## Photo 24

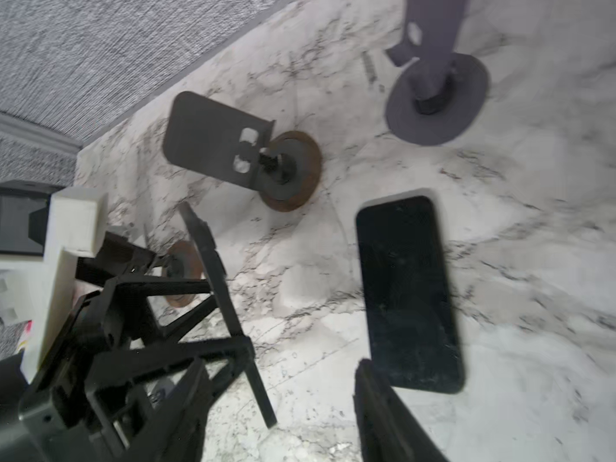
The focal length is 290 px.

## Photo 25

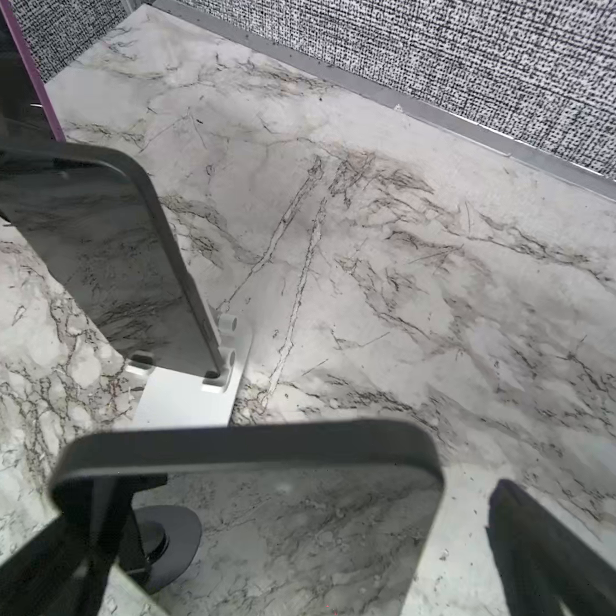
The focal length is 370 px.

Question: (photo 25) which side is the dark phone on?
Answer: left

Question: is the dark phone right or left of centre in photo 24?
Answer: right

